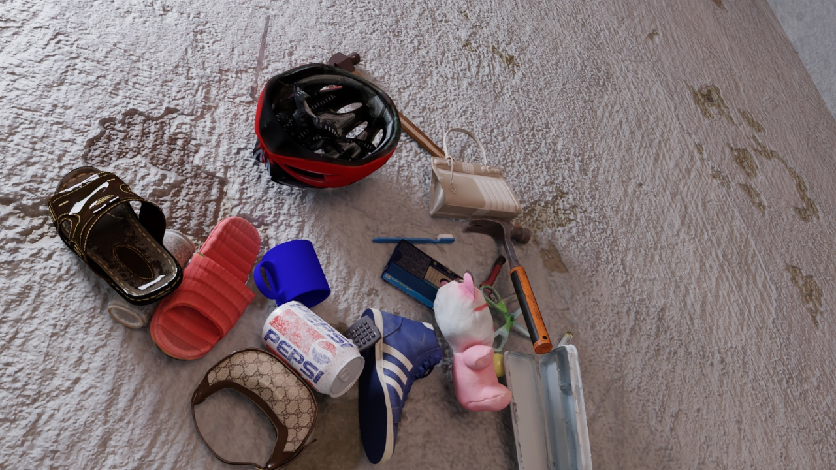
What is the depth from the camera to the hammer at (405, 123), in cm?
121.1
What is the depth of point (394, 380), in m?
0.840
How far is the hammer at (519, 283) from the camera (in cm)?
106.7
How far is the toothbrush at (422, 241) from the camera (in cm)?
107.9
